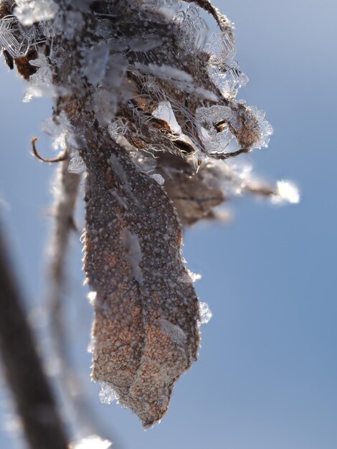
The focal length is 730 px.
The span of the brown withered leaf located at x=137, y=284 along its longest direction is 2.0 cm.
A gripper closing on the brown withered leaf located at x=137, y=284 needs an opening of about 0.7 cm.
